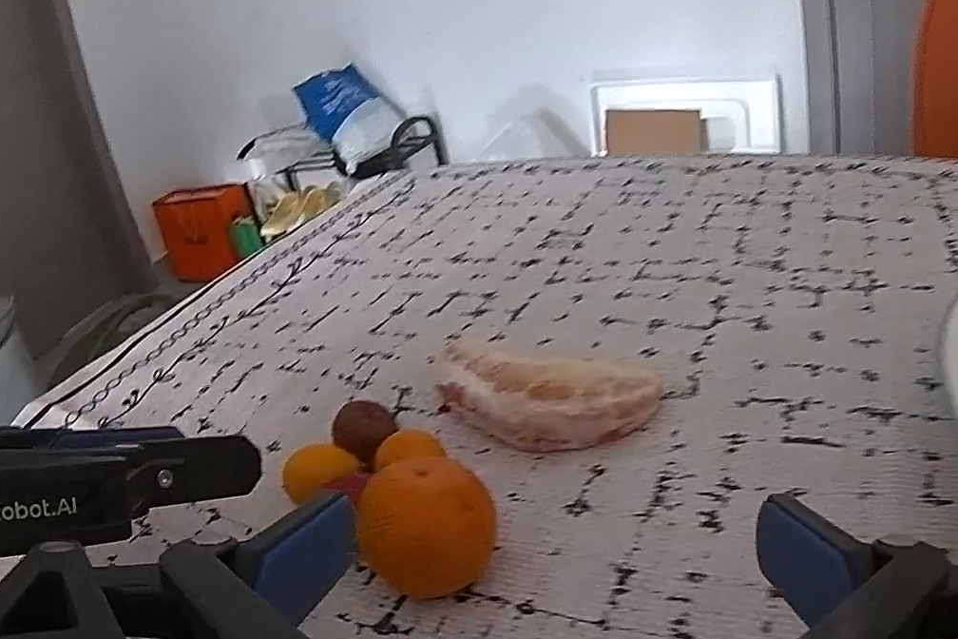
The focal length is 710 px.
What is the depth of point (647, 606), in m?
0.178
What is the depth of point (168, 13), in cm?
198.7
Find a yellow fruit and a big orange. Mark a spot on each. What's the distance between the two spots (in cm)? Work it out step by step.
Yellow fruit: pixel (314, 468), depth ≈ 22.3 cm
Big orange: pixel (425, 519), depth ≈ 18.0 cm
Difference across the image ≈ 4.6 cm
Depth difference = 22.3 - 18.0 = 4.3 cm
Total distance = √(difference across the image² + depth difference²) = √(4.6² + 4.3²) = 6.3 cm
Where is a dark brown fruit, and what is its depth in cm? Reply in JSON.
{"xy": [361, 425], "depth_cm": 24.2}
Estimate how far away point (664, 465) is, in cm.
22.5
